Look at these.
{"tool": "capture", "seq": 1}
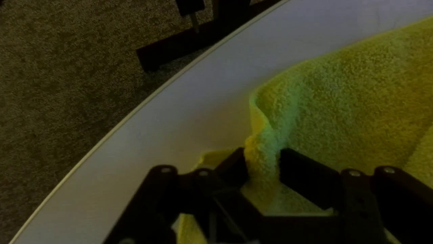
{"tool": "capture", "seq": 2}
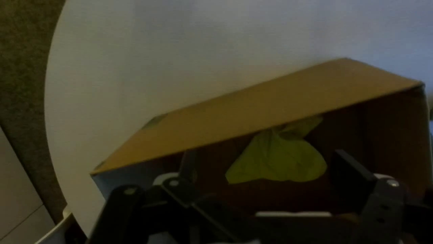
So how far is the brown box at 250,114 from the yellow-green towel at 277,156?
About 216 millimetres

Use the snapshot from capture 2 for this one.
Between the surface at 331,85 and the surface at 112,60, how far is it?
About 495 millimetres

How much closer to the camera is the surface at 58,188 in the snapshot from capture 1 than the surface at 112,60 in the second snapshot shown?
434 millimetres

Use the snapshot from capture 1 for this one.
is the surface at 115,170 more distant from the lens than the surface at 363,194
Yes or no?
Yes

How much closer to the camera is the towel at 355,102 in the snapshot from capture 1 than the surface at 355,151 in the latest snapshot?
389 millimetres

